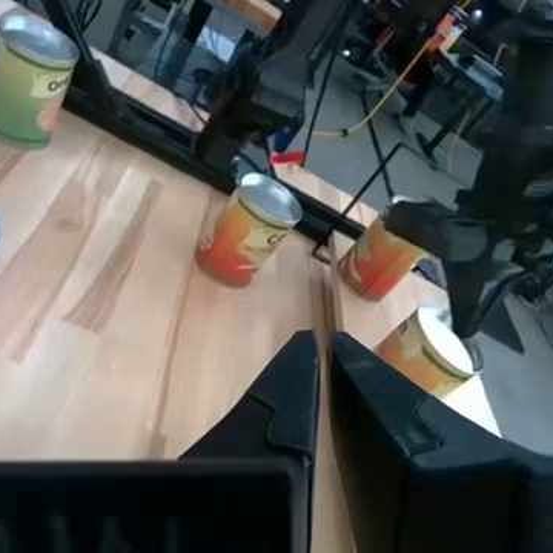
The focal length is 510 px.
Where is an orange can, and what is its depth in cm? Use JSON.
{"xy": [381, 258], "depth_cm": 52.0}
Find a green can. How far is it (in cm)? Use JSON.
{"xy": [36, 54], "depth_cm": 42.3}
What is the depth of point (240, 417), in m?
0.07
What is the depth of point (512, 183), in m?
0.32
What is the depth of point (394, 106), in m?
4.41
